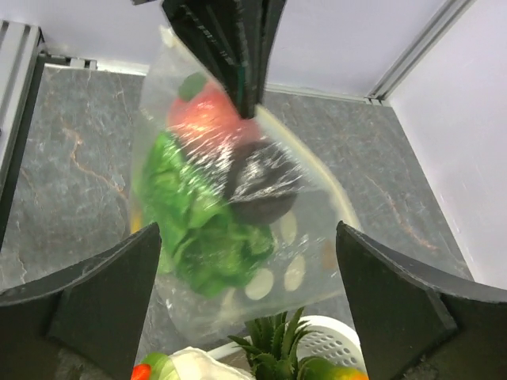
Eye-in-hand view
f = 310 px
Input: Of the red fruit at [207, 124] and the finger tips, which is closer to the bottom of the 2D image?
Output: the finger tips
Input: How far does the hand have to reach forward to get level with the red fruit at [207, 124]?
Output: approx. 3.9 inches
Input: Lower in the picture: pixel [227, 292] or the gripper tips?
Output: pixel [227, 292]
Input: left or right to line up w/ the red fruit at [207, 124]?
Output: left
